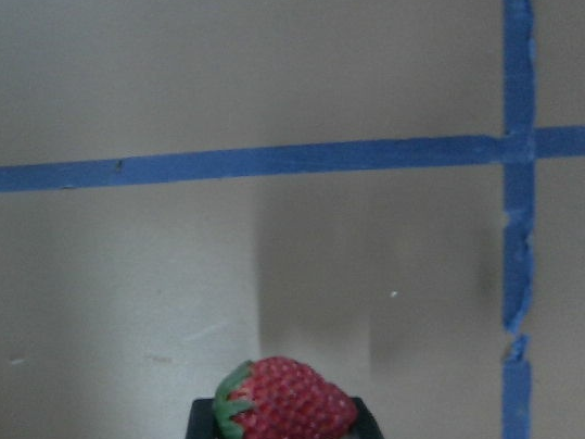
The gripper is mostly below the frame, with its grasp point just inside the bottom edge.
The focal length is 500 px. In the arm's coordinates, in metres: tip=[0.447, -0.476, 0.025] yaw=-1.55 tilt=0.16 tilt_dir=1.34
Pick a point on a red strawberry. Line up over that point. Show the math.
Red strawberry: at (279, 414)
Spot straight below the gripper: (277, 429)
Offset right in the picture ≈ 0.003 m
Offset up in the picture ≈ 0.015 m
Picture right, in the arm's axes = (cos(yaw), sin(yaw)) = (cos(-1.55), sin(-1.55)) = (0.021, -1.000)
Picture up, in the arm's axes = (-sin(yaw), cos(yaw)) = (1.000, 0.021)
Move = offset right · picture right + offset up · picture up = 0.003 · (0.021, -1.000) + 0.015 · (1.000, 0.021) = (0.015, -0.003) m
New position = tip + move = (0.447, -0.476) + (0.015, -0.003) = (0.462, -0.479) m
Length of the move = √(0.015² + (-0.003)²) = 0.015 m
Lined up already (within 0.02 m)? 0.015 < 0.02, so yes
